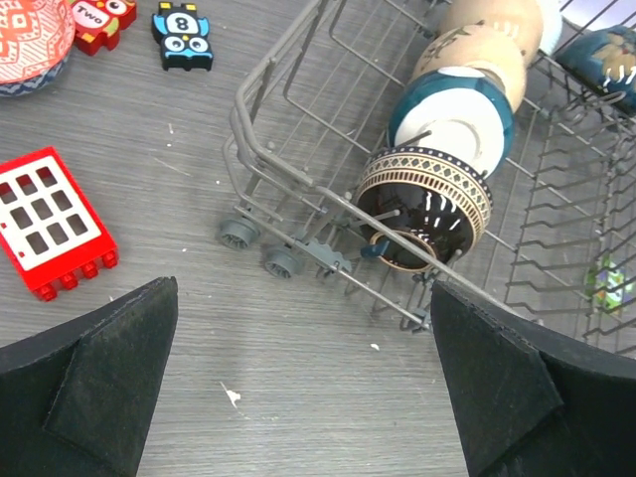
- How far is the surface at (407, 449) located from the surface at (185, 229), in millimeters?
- The distance is about 276 millimeters.
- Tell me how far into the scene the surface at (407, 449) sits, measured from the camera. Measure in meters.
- About 0.379 meters.
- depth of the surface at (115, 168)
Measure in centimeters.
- Its depth is about 36.8 centimeters.
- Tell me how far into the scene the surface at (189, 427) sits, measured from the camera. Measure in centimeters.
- 32.2 centimeters from the camera.
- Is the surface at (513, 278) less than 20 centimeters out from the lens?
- No.
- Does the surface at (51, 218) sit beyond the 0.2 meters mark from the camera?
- Yes.
